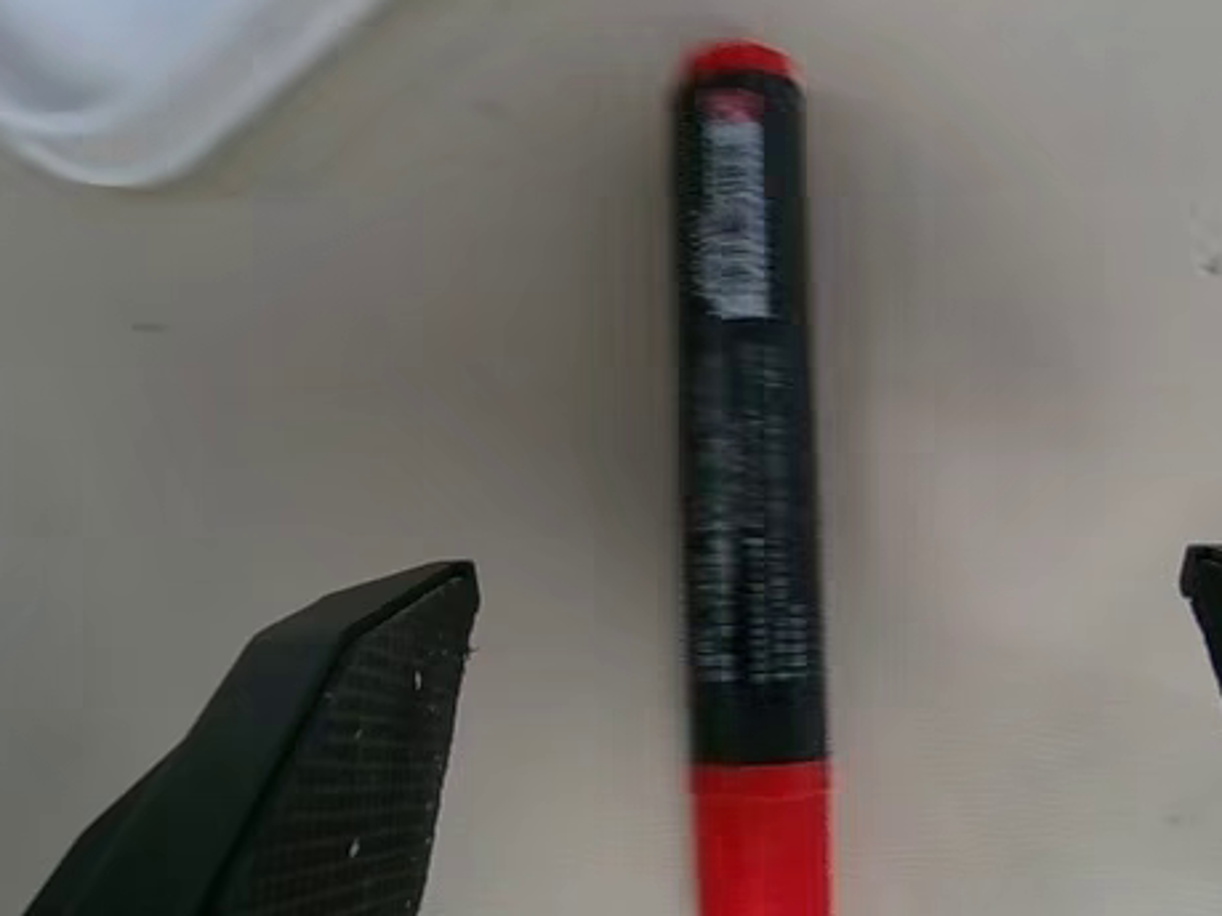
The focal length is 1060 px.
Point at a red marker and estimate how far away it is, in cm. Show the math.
Pixel: (749, 520)
Endpoints: (684, 541), (819, 536)
Size in pixels = sqrt((819 - 684)^2 + (541 - 536)^2) = 135 px
Physical size: about 1.8 cm
Depth = focal length * physical size / size in pixels = 1060 * 1.8 / 135 = 14.1 cm
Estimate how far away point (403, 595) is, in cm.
8.5
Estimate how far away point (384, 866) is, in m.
0.077
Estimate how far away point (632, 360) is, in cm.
14.6
